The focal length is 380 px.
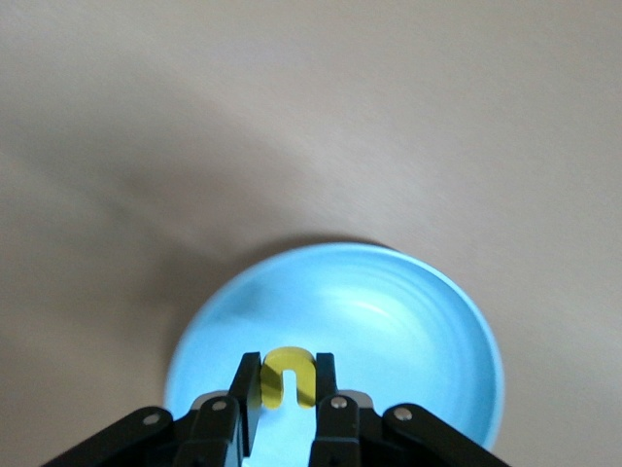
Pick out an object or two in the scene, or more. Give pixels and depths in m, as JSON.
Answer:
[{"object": "blue plate", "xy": [407, 322], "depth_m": 0.232}, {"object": "small yellow arch-shaped letter", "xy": [289, 357], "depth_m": 0.146}]

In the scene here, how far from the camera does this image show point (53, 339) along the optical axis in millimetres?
218

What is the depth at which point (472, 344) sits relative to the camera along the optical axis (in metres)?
0.23

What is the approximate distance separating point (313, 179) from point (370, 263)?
58 millimetres

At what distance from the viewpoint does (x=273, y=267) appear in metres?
0.21

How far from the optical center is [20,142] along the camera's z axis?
0.20 metres

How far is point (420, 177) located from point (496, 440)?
0.19 meters

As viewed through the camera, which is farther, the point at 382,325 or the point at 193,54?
the point at 382,325

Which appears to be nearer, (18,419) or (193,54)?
(193,54)

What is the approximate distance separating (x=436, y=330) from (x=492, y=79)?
15.4 centimetres

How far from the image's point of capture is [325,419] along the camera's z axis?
0.11m

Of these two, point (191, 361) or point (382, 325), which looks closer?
point (191, 361)

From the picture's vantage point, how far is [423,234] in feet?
0.76

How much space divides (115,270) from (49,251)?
37mm

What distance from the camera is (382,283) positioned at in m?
0.22

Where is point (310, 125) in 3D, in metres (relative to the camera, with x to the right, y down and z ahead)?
(-0.002, -0.062, 0.214)

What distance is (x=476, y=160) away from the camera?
226 millimetres

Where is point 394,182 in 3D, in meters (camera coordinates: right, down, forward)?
(0.048, -0.031, 0.223)
